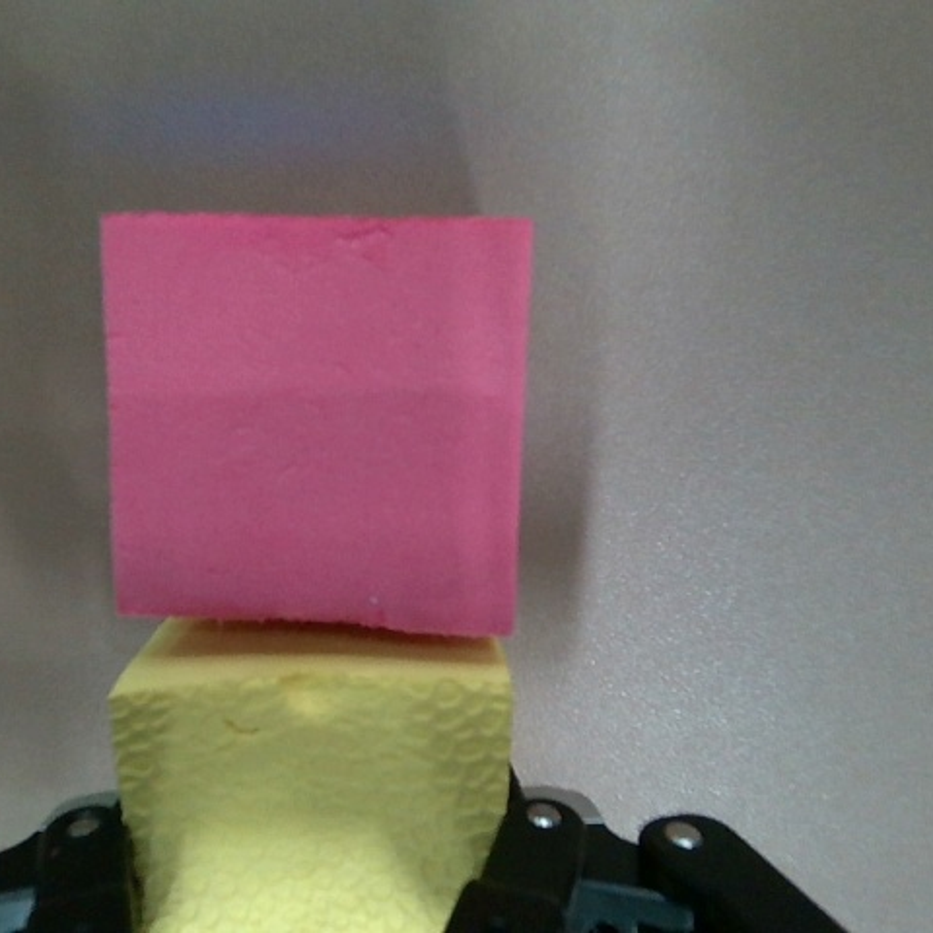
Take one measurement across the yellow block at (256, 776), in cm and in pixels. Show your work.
Actual size ≈ 5.7 cm
Endpoints: (119, 776), (506, 776)
Size in the image = 506 − 119 = 387 px
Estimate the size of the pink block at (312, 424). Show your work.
Actual size ≈ 5.8 cm
Endpoints: (111, 422), (521, 427)
Size in the image = √((521 − 111)² + (427 − 422)²) = 410 px
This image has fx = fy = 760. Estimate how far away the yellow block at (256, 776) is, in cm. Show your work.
Distance from the camera = focal length × actual size / size in the image = 760 × 5.7 / 387 = 11.2 cm
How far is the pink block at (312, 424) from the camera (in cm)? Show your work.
Distance from the camera = focal length × actual size / size in the image = 760 × 5.8 / 410 = 10.8 cm
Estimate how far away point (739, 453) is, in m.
0.158
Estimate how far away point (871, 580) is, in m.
0.158
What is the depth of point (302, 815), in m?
0.109
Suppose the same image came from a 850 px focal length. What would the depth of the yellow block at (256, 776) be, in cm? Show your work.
Distance from the camera = focal length × actual size / size in the image = 850 × 5.7 / 387 = 12.5 cm
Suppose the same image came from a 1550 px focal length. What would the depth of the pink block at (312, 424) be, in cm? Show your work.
Distance from the camera = focal length × actual size / size in the image = 1550 × 5.8 / 410 = 21.9 cm
